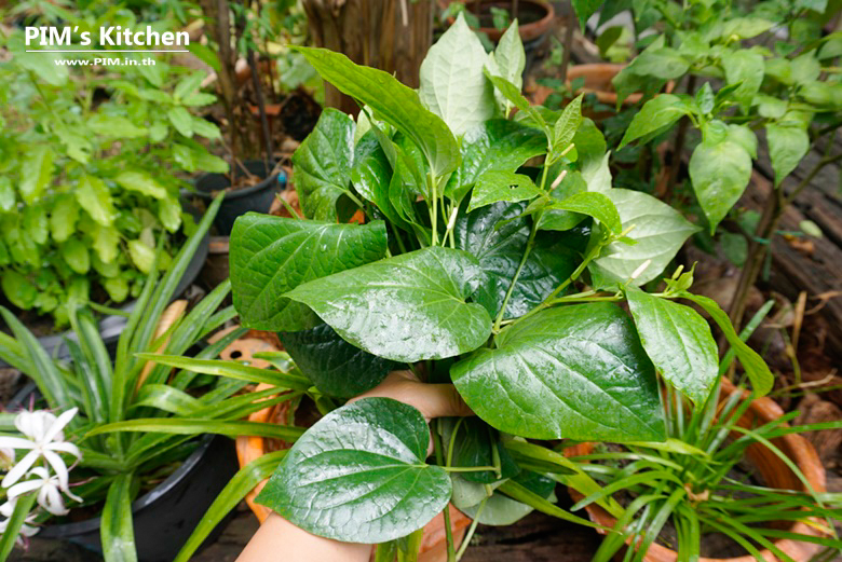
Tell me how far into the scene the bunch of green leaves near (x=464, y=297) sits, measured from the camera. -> 18.1 inches
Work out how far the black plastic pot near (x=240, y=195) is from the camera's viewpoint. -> 45.9 inches
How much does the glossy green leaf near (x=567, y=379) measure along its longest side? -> 5.4 inches
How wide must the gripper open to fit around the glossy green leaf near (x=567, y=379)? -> 3.5 inches
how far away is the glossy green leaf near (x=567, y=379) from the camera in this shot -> 17.0 inches
